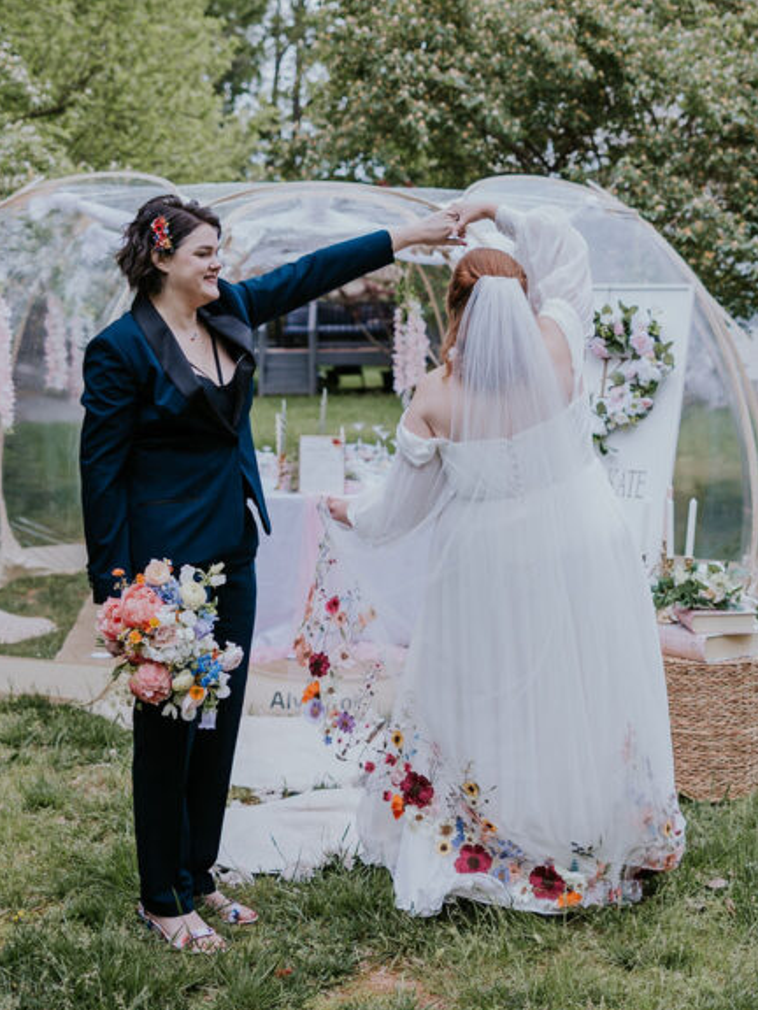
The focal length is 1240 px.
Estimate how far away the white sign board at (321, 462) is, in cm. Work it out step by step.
Edges: (323, 435), (323, 497)
Physical span ~ 33.2 cm
Span in the image = 497 - 435 = 62 px
Depth = focal length * physical span / span in the image = 1240 * 33.2 / 62 = 664.0 cm
